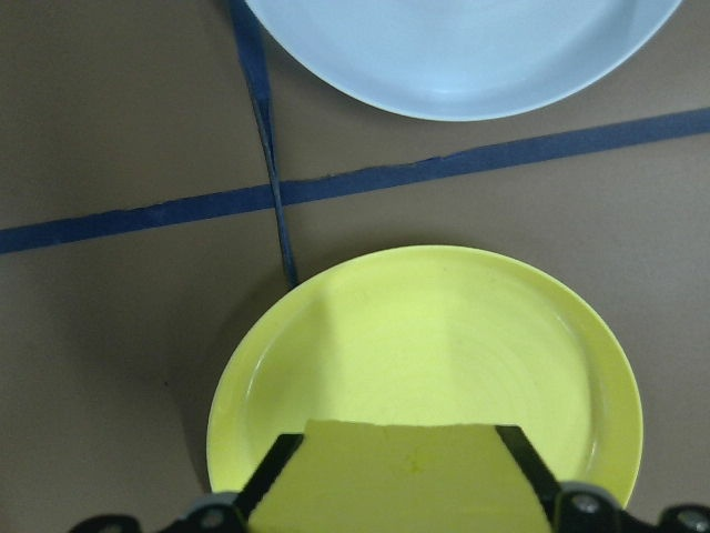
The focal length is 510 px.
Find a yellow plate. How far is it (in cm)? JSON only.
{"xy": [423, 335], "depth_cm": 23.2}
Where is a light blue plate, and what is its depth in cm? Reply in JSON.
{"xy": [439, 60], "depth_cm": 20.5}
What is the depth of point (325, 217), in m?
0.224
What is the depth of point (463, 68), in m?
0.205
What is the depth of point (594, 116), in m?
0.214
